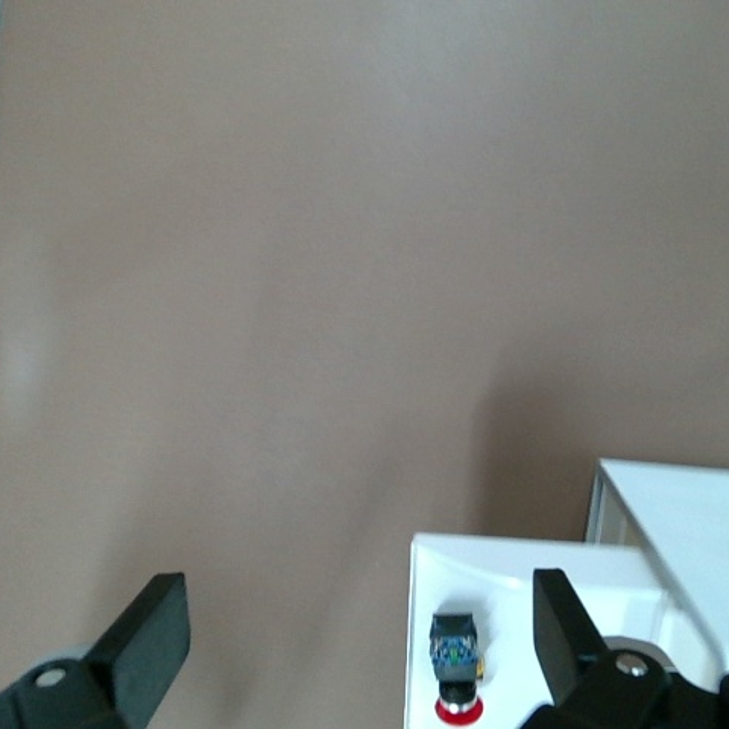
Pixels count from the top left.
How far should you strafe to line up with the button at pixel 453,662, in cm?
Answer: right 5.5 centimeters
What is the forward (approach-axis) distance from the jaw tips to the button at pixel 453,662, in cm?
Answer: 26.2 centimeters
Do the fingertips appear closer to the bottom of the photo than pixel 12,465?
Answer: yes
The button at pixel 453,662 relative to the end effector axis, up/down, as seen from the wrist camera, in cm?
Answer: down 19.9 centimeters
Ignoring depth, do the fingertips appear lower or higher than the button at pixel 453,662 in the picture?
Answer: higher
